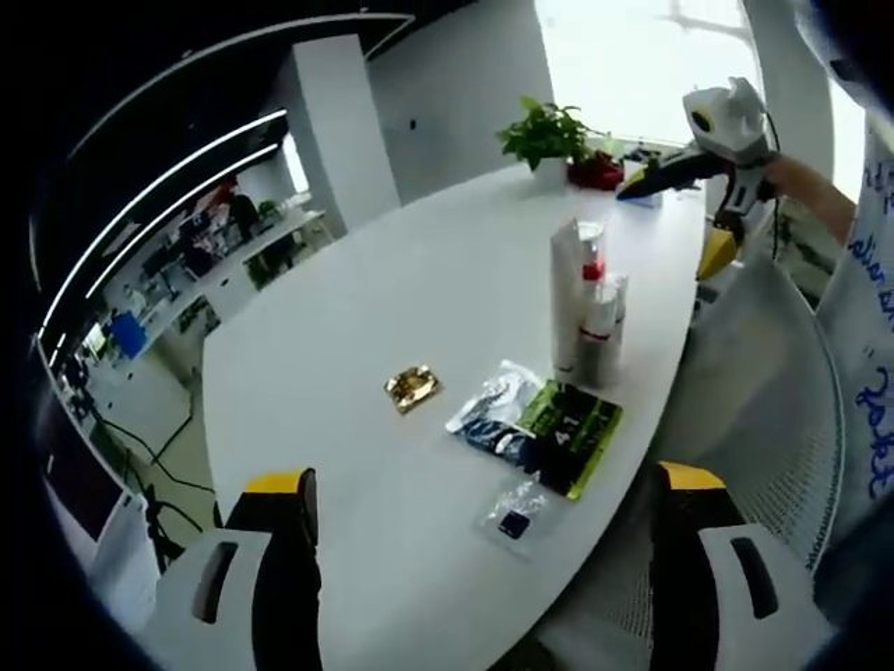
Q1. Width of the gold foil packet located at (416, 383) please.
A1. 6.3 centimetres

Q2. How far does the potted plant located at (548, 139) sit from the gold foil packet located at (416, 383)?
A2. 93.0 centimetres

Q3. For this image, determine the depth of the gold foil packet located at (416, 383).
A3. 37.7 centimetres

